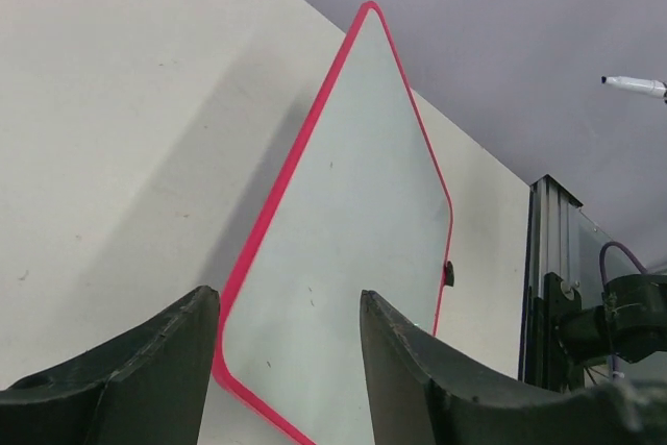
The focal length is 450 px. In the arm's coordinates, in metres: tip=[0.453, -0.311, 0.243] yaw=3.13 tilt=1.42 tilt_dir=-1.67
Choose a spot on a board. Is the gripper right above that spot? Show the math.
Board: pixel (352, 220)
Where the gripper would land: (137, 404)
Error right in the image ≈ 0.108 m
Error up in the image ≈ 0.123 m
Image right, in the arm's axes = (cos(yaw), sin(yaw)) = (cos(3.13), sin(3.13)) = (-1.000, 0.012)
Image up, in the arm's axes = (-sin(yaw), cos(yaw)) = (-0.012, -1.000)
Move = error right × image right + error up × image up = 0.108 × (-1.000, 0.012) + 0.123 × (-0.012, -1.000) = (-0.109, -0.122) m
New position = tip + move = (0.453, -0.311) + (-0.109, -0.122) = (0.344, -0.433) m
Distance to move = √((-0.109)² + (-0.122)²) = 0.164 m
Lined up (within 0.02 m)? 0.164 ≥ 0.02, so no
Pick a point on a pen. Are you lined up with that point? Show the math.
Pen: pixel (639, 87)
Where the gripper would land: (137, 404)
Error right in the image ≈ 0.214 m
Error up in the image ≈ 0.167 m
Image right, in the arm's axes = (cos(yaw), sin(yaw)) = (cos(3.13), sin(3.13)) = (-1.000, 0.012)
Image up, in the arm's axes = (-sin(yaw), cos(yaw)) = (-0.012, -1.000)
Move = error right × image right + error up × image up = 0.214 × (-1.000, 0.012) + 0.167 × (-0.012, -1.000) = (-0.216, -0.164) m
New position = tip + move = (0.453, -0.311) + (-0.216, -0.164) = (0.237, -0.475) m
Distance to move = √((-0.216)² + (-0.164)²) = 0.271 m
Lined up (within 0.02 m)? 0.271 ≥ 0.02, so no
